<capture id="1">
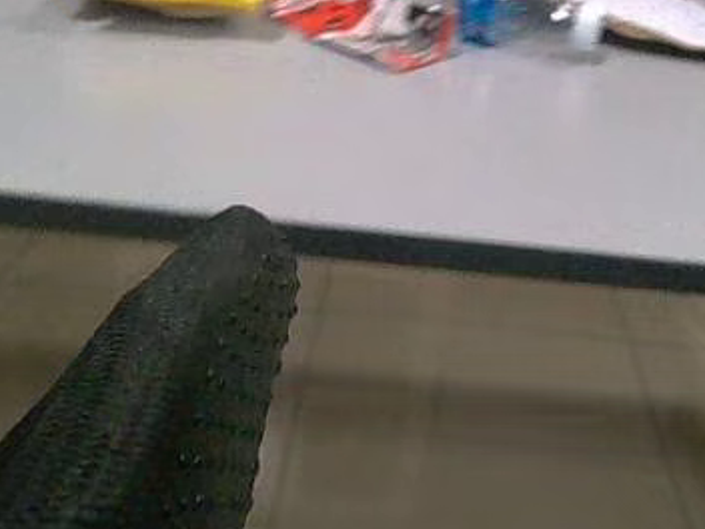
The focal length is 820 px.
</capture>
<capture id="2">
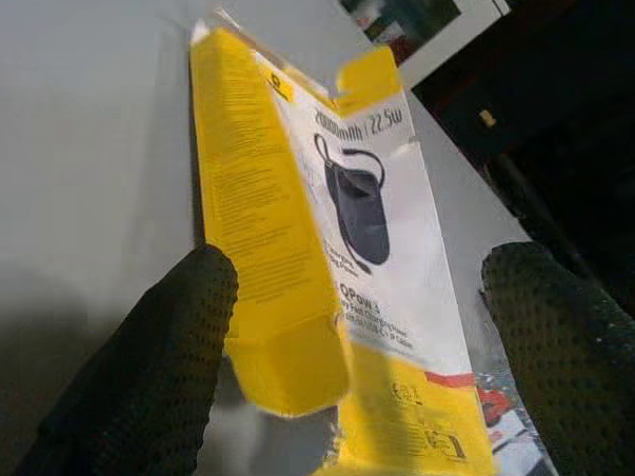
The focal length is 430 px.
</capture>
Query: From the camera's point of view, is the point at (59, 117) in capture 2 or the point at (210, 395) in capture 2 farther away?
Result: point at (59, 117) in capture 2
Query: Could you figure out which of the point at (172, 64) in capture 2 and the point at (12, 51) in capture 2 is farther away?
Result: point at (172, 64) in capture 2
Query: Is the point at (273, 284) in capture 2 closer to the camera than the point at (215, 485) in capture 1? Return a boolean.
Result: False
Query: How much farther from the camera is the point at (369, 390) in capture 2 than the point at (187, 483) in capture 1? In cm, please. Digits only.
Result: 5.4
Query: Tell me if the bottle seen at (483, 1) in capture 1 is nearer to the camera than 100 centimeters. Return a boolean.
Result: True
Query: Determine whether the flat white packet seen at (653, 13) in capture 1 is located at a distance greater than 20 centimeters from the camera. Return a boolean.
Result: True
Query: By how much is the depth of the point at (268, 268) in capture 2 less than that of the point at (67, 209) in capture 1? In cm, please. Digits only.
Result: 19.0
